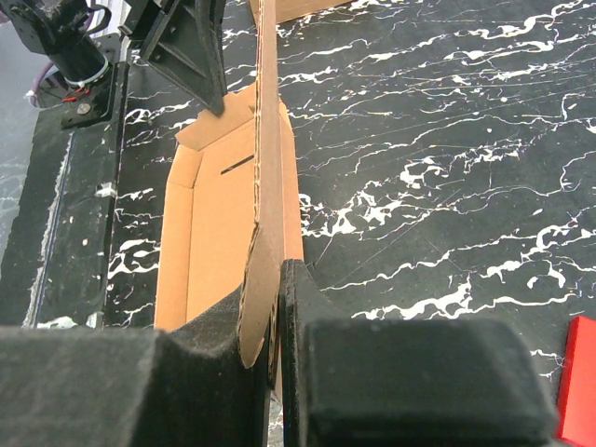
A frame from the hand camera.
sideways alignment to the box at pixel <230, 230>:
Left: 52mm
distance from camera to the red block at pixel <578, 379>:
245mm
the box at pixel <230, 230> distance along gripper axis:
128mm
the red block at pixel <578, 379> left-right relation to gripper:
Right
